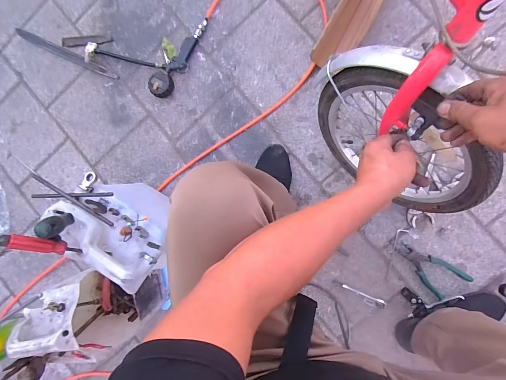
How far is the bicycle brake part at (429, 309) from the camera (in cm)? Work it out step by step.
Edge pixels: (400, 291), (464, 300)
True span ~ 17.9 cm
Span in pixels = sqrt((464 - 400)**2 + (300 - 291)**2) = 65 px
Focal length ~ 290 px
Distance = focal length * true span / span in pixels = 290 * 17.9 / 65 = 79.9 cm
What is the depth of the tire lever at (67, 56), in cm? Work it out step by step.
Edge pixels: (15, 31), (118, 78)
True span ~ 36.0 cm
Span in pixels = sqrt((118 - 15)**2 + (78 - 31)**2) = 113 px
Distance = focal length * true span / span in pixels = 290 * 36.0 / 113 = 92.4 cm
